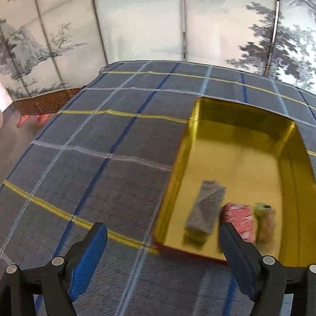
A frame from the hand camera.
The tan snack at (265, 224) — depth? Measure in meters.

0.172 meters.

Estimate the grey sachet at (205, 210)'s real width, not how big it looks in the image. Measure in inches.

1.0 inches.

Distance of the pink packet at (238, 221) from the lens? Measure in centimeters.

16.4 centimeters.

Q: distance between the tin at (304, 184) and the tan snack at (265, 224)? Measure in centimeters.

8.4 centimeters.

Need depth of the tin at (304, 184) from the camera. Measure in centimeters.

18.0 centimeters.

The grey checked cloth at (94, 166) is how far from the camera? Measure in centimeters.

25.1 centimeters.

